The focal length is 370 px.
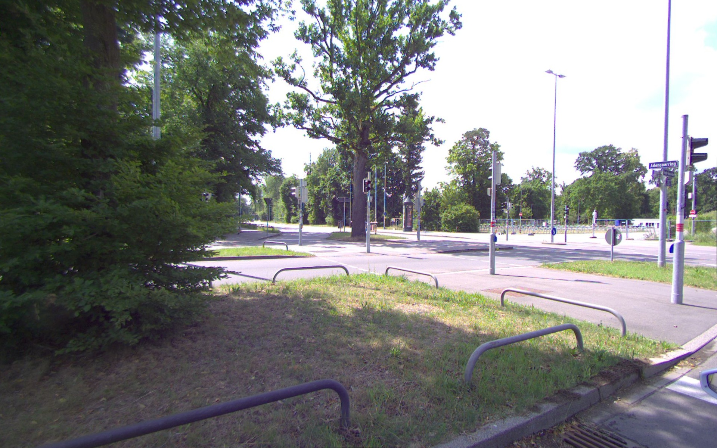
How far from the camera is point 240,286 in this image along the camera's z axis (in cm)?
692

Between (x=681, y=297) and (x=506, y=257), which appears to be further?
(x=506, y=257)

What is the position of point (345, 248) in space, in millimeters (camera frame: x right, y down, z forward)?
(-694, 951, 16620)

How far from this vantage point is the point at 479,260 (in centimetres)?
1352

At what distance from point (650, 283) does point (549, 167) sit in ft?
68.5

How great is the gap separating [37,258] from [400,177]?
72.8 metres

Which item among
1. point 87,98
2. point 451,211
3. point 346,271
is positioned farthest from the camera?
point 451,211

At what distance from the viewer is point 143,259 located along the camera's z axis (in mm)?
3745

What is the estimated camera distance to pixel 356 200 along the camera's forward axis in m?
24.6

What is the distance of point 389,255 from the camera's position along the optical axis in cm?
1459

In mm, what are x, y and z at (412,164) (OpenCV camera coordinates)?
(9849, -11568, 70513)

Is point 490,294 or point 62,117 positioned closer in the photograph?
point 62,117

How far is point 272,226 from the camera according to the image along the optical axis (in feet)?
133

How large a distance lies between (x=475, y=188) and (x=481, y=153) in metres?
7.72

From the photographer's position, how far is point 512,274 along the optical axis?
32.6ft

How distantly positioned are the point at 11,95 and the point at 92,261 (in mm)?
1657

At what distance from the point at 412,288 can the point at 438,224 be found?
51193 mm

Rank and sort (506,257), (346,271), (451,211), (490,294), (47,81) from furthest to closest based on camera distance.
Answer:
(451,211) > (506,257) > (346,271) > (490,294) > (47,81)

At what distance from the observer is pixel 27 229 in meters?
3.09

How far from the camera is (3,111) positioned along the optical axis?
3.69 metres

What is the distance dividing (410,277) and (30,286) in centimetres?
736

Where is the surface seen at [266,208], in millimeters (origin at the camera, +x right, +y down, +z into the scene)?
(-8550, -1555, 33170)

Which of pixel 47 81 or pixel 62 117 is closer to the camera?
pixel 47 81
